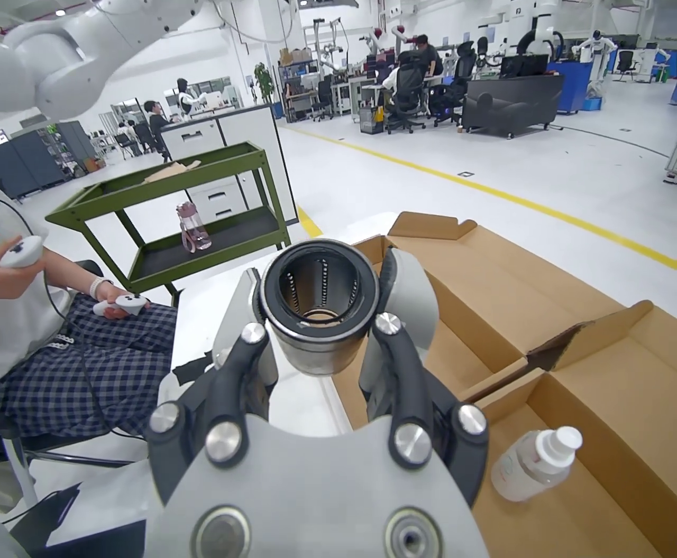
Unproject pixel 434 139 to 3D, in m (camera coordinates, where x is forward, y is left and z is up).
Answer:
(3.560, -1.525, 1.880)

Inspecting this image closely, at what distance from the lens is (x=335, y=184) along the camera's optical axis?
268.3cm

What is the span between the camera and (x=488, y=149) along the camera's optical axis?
2913 millimetres

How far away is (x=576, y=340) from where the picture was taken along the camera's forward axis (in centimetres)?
24.7

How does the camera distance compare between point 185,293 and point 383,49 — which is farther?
point 383,49

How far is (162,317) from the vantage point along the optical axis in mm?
669

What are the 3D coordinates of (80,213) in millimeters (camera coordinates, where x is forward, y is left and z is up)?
(749, 773, 174)

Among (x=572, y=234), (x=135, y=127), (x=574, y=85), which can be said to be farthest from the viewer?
(x=135, y=127)

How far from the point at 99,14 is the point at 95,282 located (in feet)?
2.019

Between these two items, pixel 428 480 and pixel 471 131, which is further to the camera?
pixel 471 131

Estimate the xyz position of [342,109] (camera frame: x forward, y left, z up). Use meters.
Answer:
(5.546, -0.311, 3.571)

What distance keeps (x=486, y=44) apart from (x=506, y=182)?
98.82 inches

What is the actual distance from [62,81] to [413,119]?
498.7 centimetres

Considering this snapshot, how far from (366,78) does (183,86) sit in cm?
372.2

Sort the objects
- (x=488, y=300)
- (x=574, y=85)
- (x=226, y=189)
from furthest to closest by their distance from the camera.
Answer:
1. (x=574, y=85)
2. (x=226, y=189)
3. (x=488, y=300)

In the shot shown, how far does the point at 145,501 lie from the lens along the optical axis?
1.544 feet

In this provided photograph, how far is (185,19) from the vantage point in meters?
0.365

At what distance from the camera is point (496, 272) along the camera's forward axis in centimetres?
45.6

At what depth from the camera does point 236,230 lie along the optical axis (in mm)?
1260

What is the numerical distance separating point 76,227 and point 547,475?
1.157 meters

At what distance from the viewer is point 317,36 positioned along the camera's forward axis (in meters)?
5.243

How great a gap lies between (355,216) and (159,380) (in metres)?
1.733

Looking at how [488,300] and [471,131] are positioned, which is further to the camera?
[471,131]
